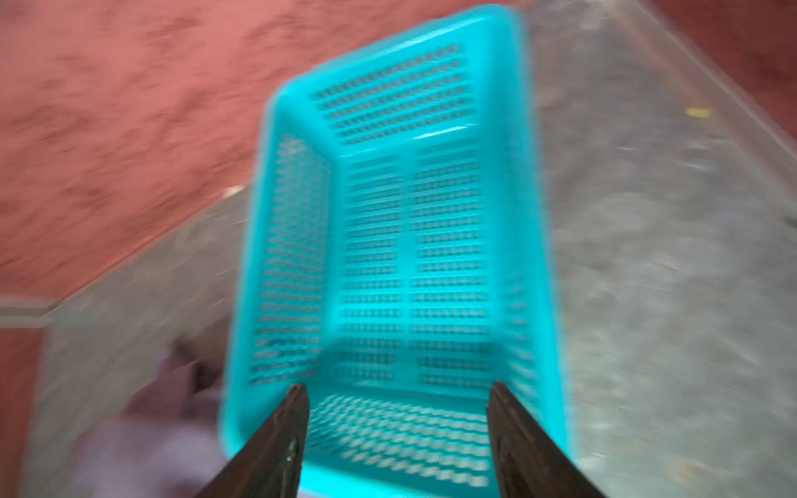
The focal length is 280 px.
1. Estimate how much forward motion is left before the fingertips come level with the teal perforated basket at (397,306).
approximately 19.4cm
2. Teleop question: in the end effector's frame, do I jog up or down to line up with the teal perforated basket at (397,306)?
down
